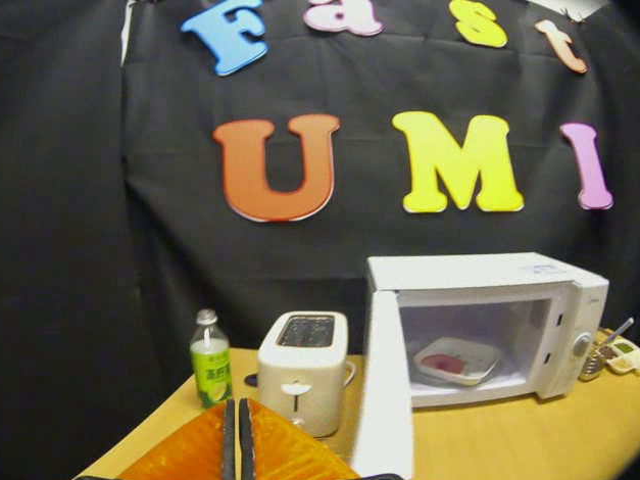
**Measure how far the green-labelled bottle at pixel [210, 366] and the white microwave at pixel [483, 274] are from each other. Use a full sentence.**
The distance of the green-labelled bottle at pixel [210, 366] from the white microwave at pixel [483, 274] is about 17.7 inches.

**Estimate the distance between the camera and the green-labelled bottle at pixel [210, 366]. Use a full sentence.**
The green-labelled bottle at pixel [210, 366] sits 16.6 inches from the camera.

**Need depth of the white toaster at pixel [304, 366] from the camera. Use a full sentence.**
The distance between the camera and the white toaster at pixel [304, 366] comes out to 14.9 inches.

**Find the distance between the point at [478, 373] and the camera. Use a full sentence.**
The distance from the camera to the point at [478, 373] is 18.8 inches.

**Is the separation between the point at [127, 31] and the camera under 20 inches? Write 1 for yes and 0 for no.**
0

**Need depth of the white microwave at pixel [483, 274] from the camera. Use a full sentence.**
The white microwave at pixel [483, 274] has a depth from the camera of 18.8 inches.

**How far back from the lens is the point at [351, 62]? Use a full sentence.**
The point at [351, 62] has a depth from the camera of 29.5 inches.

